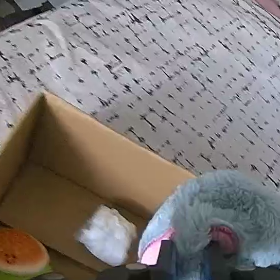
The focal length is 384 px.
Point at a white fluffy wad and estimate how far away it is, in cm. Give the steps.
Position in the image: (107, 233)
Edges: (88, 218), (130, 253)
Size in pixels = sqrt((130 - 88)**2 + (253 - 218)**2) = 55 px
Real size ~ 4.6 cm
Depth = focal length * real size / size in pixels = 384 * 4.6 / 55 = 32.1 cm
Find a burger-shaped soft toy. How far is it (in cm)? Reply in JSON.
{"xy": [9, 253], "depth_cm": 25.6}
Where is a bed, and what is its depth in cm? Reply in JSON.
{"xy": [195, 83], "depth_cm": 51.7}
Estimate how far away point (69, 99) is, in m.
0.402
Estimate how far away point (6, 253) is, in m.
0.254
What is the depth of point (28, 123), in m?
0.271
